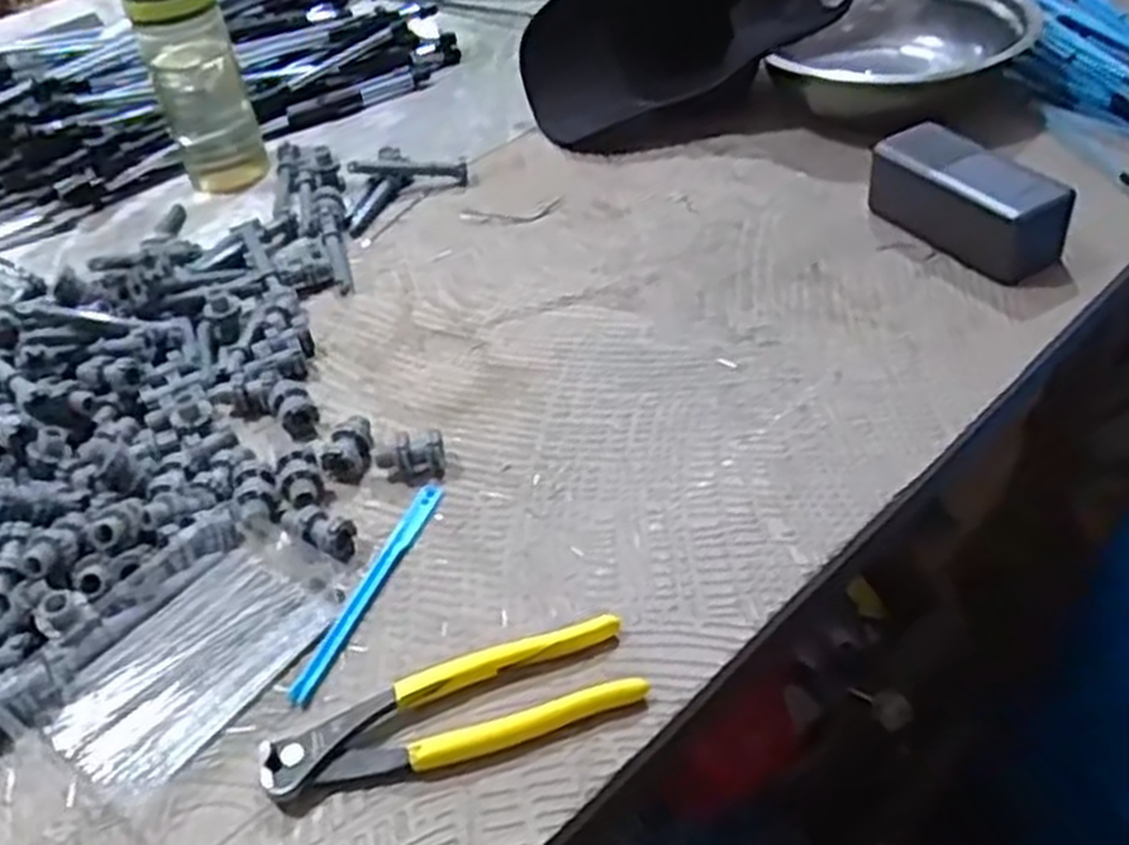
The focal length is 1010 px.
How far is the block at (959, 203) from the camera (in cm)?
65.7
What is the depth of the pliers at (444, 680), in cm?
44.9
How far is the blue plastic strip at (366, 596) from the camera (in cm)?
51.3
